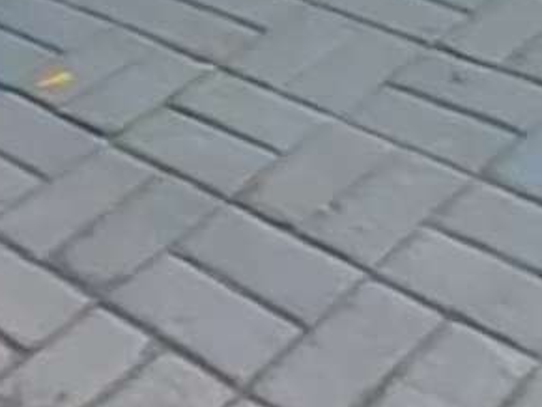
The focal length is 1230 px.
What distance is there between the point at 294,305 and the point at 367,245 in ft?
0.40

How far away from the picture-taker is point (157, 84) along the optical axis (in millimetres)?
1560

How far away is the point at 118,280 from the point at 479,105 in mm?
497

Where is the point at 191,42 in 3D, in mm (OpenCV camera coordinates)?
(-106, -217, 1641)

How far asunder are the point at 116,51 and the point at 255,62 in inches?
7.31

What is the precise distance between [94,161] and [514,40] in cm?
59.0

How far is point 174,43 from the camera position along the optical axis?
1.64m

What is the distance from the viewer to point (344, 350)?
1206 mm

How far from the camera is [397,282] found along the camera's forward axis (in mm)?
1283

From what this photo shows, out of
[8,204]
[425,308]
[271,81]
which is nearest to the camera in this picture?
[425,308]

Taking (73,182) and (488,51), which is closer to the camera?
(73,182)

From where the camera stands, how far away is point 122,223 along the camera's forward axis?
1.36 metres

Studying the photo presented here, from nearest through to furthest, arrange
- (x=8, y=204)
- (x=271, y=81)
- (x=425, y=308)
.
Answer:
(x=425, y=308)
(x=8, y=204)
(x=271, y=81)

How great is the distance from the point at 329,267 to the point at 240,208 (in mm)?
130

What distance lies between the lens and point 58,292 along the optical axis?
4.216ft

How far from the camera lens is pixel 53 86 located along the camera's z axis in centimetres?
154.8

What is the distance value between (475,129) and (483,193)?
0.10 meters

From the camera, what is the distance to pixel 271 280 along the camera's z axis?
128.5 centimetres

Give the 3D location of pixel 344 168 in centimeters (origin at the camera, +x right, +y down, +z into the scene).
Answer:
(8.4, -4.0, 142.4)

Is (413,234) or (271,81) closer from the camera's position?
(413,234)

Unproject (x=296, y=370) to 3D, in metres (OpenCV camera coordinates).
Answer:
(0.023, 0.158, 1.186)

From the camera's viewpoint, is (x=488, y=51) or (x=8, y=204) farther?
(x=488, y=51)

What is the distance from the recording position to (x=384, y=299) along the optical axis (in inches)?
49.57
